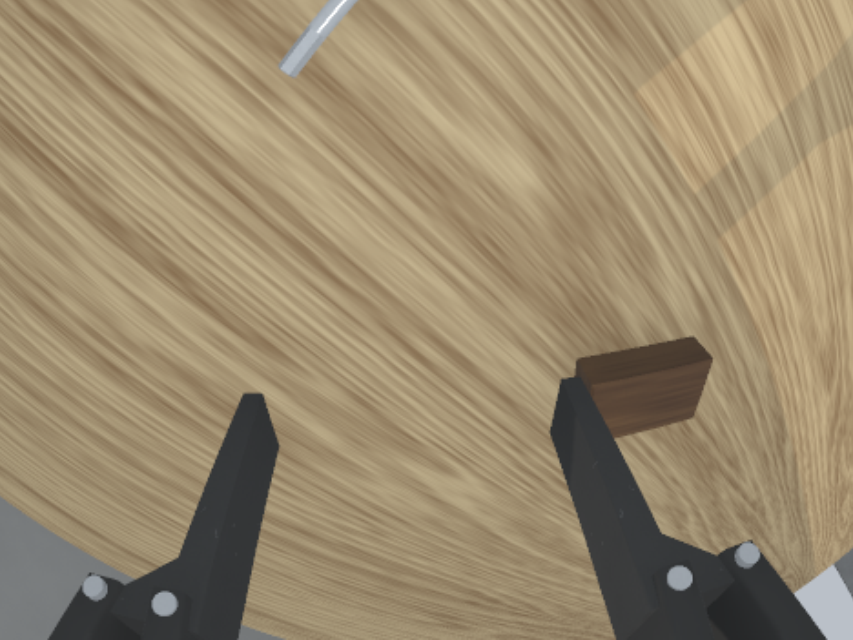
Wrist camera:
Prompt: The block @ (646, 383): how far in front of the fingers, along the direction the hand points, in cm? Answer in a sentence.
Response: The axial distance from the jaws to the block @ (646, 383) is 1.0 cm.

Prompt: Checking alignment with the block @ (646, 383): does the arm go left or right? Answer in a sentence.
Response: To bring the tool in line with the block @ (646, 383), nudge it right.

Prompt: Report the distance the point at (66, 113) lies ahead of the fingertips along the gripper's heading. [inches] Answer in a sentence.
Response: The approach depth from the fingertips to the point at (66, 113) is about 0.8 in.

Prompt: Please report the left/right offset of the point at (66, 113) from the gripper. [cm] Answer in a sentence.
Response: Compared with the fingertips, the point at (66, 113) sits off to the side by 8.7 cm left.

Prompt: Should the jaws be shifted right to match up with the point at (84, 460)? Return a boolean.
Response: False

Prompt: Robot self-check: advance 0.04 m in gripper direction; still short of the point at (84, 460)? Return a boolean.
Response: False

